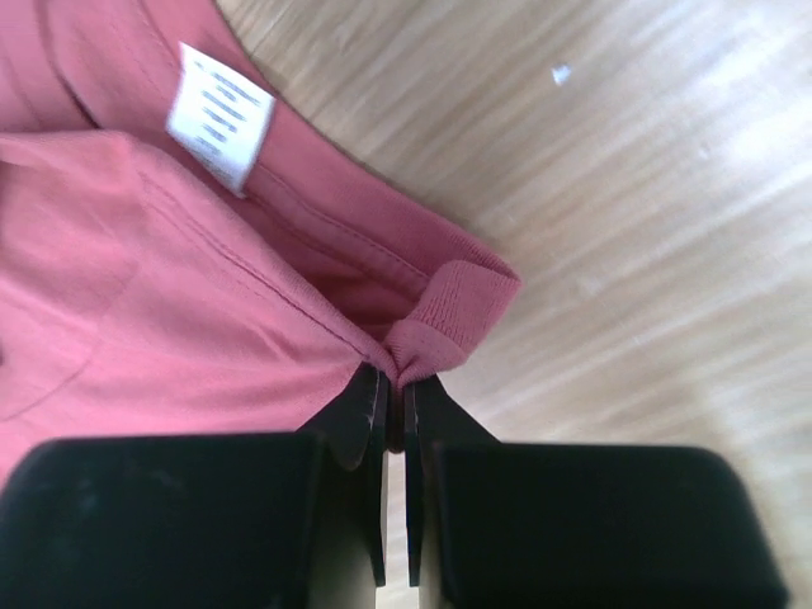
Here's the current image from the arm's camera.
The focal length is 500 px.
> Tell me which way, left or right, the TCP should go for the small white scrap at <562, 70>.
right
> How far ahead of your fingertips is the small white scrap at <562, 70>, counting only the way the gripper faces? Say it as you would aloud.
thirty-three millimetres
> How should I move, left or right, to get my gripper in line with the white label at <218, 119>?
left
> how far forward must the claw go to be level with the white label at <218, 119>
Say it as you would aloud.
forty-five millimetres
